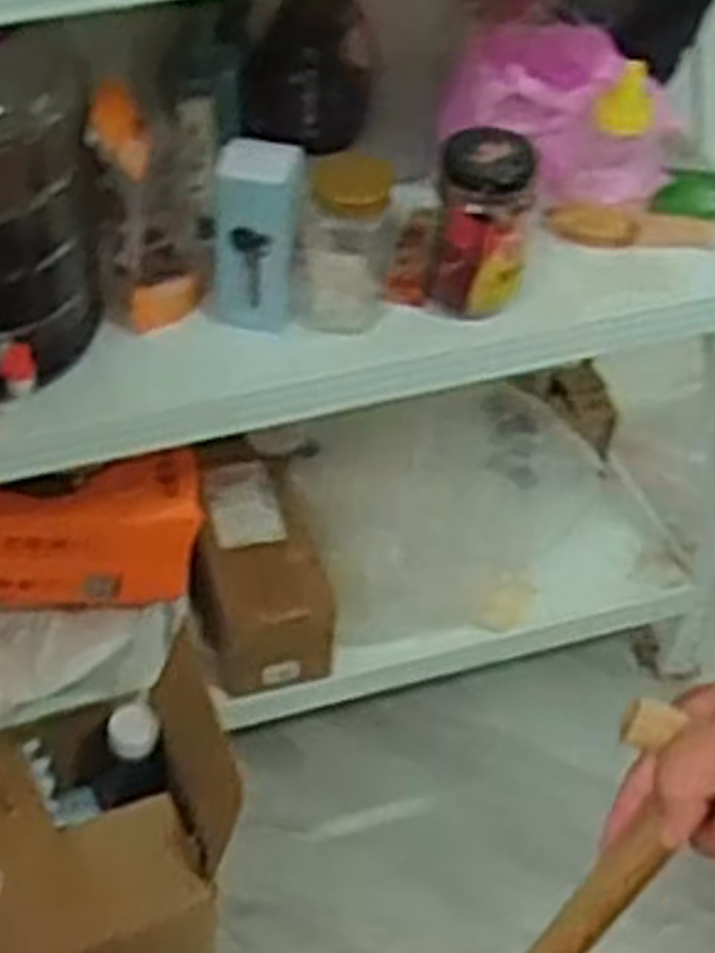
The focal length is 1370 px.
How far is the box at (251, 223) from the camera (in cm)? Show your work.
Endpoints: (263, 140), (243, 329)
True size ≈ 16.5 cm
Apparent size = sqrt((263 - 243)^2 + (329 - 140)^2) = 190 px
Depth = focal length * true size / apparent size = 1370 * 16.5 / 190 = 119.0 cm
